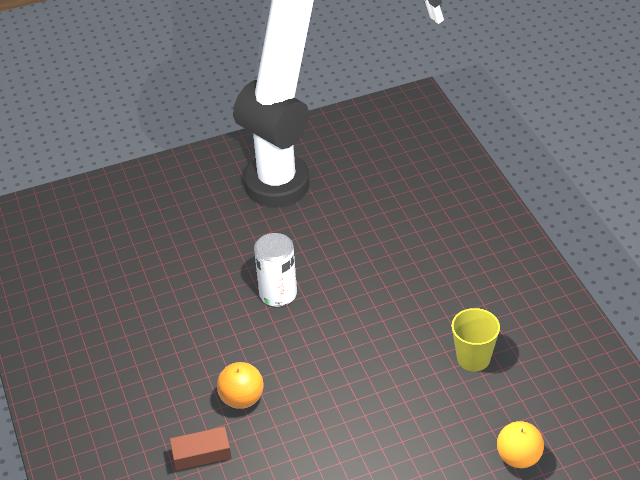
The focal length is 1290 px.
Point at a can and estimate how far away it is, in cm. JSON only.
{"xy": [275, 269], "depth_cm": 216.1}
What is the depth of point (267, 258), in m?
2.147
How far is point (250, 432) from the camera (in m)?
2.047
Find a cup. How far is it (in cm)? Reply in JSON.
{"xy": [475, 338], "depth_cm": 213.6}
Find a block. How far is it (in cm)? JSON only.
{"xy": [200, 448], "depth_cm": 199.3}
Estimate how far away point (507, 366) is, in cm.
211.8
